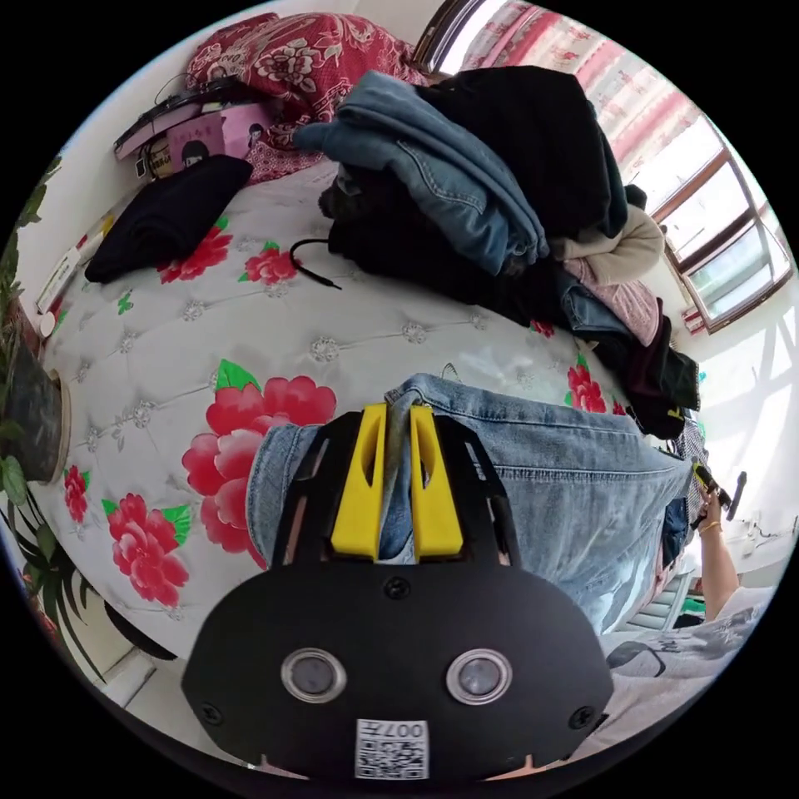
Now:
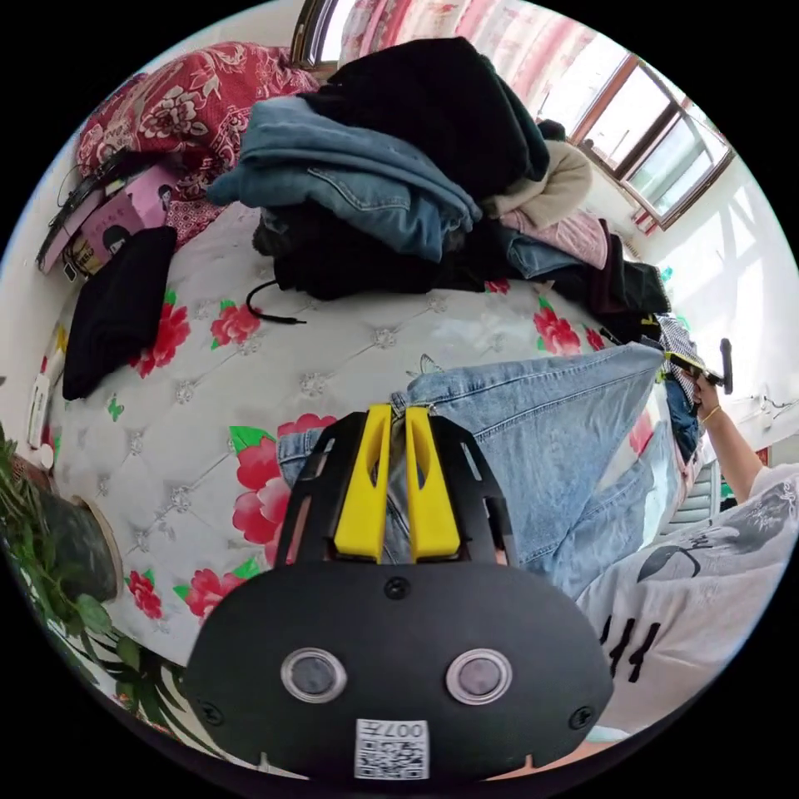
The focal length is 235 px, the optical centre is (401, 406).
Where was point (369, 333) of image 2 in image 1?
[401, 322]
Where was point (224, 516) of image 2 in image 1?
[176, 448]
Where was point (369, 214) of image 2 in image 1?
[441, 201]
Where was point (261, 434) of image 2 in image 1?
[249, 380]
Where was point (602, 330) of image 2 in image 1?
[629, 409]
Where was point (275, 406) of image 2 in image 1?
[276, 357]
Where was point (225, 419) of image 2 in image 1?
[220, 351]
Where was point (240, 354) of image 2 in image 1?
[264, 294]
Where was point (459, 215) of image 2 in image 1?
[528, 241]
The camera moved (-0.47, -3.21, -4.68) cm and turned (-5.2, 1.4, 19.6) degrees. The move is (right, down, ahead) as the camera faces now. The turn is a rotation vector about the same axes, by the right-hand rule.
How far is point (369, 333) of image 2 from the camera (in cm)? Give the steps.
In image 1: (401, 322)
Lens distortion: small
Corrected for the turn = (401, 322) rotated by (5.2, -1.4, -19.6) degrees = (362, 303)
Shift in y = 303 - 333 = -30 px
Pixels from centre = 303 - 406 = -103 px
Depth = (focal length × move down - pixels from centre × move ahead) / shift = (235 × (-3.21) - (-103) × (-4.68)) / (-30) = (-754.35 - 482.04) / (-30) = -1236.39 / (-30) = 41.2 cm
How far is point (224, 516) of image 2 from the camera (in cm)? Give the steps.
In image 1: (176, 448)
Lens distortion: too large to triangulate
Depth ≈ 27.6 cm
